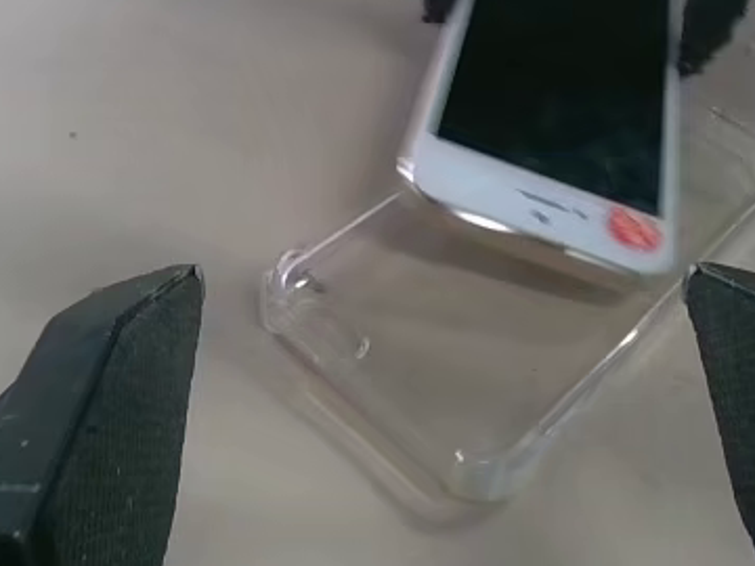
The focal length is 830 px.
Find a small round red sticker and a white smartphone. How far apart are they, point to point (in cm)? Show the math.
Small round red sticker: pixel (634, 231), depth ≈ 15.6 cm
White smartphone: pixel (546, 116), depth ≈ 17.2 cm
Gap across the image ≈ 2.8 cm
Depth gap = 17.2 - 15.6 = 1.6 cm
Straight-line distance = √(gap across the image² + depth gap²) = √(2.8² + 1.6²) = 3.2 cm
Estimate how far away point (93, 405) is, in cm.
6.8
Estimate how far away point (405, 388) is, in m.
0.14
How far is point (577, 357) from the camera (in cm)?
15.0
